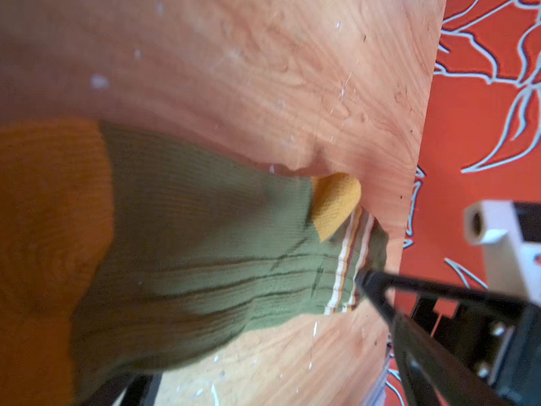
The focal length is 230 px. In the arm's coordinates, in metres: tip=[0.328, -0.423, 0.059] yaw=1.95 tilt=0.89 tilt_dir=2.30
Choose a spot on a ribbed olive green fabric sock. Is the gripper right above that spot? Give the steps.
Ribbed olive green fabric sock: at (218, 264)
Where the gripper would land: (232, 298)
Offset right in the image ~ -0.005 m
Offset up in the image ~ 0.019 m
Image right, in the arm's axes = (cos(yaw), sin(yaw)) = (cos(1.95), sin(1.95)) = (-0.370, 0.929)
Image up, in the arm's axes = (-sin(yaw), cos(yaw)) = (-0.929, -0.370)
Move = offset right * image right + offset up * image up = -0.005 * (-0.370, 0.929) + 0.019 * (-0.929, -0.370) = (-0.016, -0.012) m
Goal = tip + move = (0.328, -0.423) + (-0.016, -0.012) = (0.312, -0.435) m
Length of the move = sqrt((-0.016)**2 + (-0.012)**2) = 0.02000 m
Lined up (within 0.02 m)? 0.02000 >= 0.02, so no
